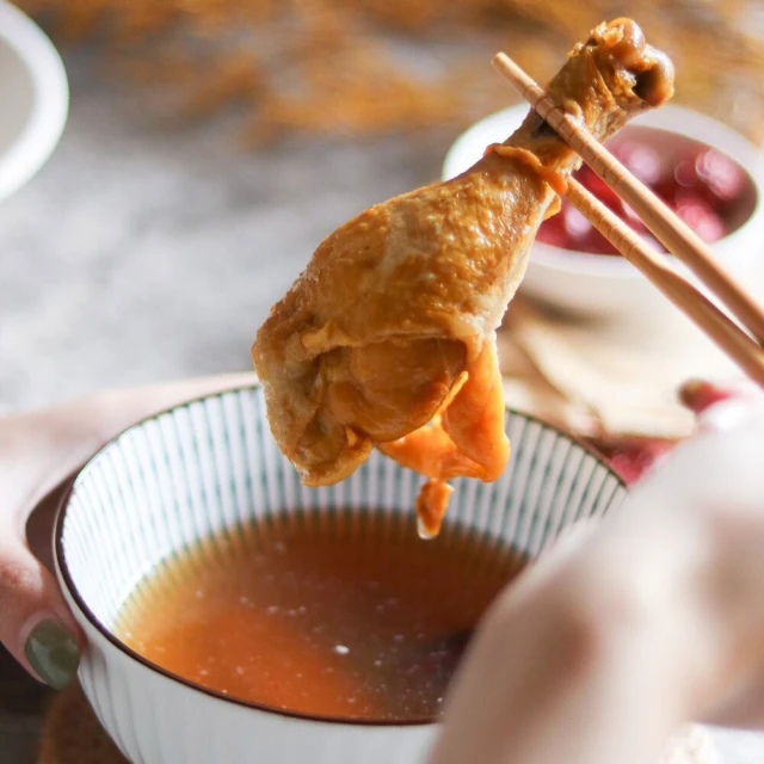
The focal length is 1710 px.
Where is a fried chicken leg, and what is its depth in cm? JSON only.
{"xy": [435, 295], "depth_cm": 38.8}
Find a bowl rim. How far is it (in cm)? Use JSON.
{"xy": [201, 688], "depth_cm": 41.5}
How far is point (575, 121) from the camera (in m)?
0.40
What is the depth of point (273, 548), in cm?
52.1
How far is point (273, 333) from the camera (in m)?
0.41
